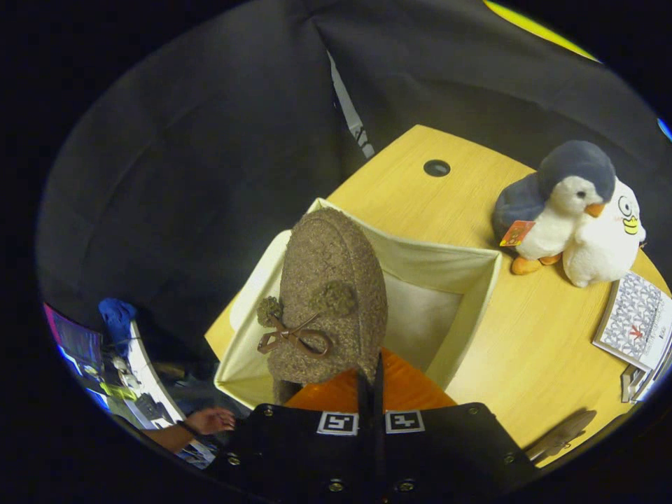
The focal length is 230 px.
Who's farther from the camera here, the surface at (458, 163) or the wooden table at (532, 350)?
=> The surface at (458, 163)
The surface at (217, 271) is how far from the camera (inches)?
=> 31.6 in
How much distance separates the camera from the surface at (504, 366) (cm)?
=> 22.6 cm
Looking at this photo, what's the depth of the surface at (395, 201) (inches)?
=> 16.8 in
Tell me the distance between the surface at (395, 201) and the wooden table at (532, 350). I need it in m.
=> 0.392 m
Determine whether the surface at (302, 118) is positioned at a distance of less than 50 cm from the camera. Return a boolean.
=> False
